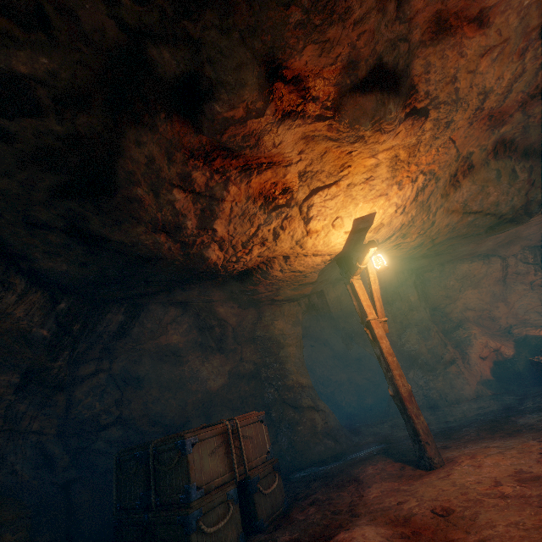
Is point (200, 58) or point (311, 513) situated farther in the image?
point (311, 513)

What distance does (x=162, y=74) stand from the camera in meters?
2.86

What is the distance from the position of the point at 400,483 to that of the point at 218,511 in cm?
325

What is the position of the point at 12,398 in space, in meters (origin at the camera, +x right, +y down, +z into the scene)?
(-5.33, 2.63, 5.59)

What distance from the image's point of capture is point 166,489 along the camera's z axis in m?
4.18

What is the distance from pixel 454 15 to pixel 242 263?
460 centimetres

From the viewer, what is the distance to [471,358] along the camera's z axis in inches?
434

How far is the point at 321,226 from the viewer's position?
5473mm

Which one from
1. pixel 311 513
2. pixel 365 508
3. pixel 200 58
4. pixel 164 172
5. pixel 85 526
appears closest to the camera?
pixel 200 58

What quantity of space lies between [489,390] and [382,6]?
12.3 m

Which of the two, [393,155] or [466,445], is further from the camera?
[466,445]

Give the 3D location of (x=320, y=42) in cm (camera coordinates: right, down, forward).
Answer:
(49, -224, 266)

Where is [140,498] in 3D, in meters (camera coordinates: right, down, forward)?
(-2.10, 3.66, 4.36)

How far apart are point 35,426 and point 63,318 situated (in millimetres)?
2445

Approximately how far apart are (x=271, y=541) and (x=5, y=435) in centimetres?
561

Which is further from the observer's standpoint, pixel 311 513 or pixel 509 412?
pixel 509 412

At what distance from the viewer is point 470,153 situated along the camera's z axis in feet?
19.2

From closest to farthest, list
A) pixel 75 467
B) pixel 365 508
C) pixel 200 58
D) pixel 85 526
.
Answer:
pixel 200 58 < pixel 365 508 < pixel 85 526 < pixel 75 467

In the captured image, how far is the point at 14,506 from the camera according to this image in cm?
435

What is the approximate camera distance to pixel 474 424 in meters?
6.95

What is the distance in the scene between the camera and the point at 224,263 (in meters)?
5.39

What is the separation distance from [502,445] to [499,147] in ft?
20.1

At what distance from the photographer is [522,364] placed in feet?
35.8
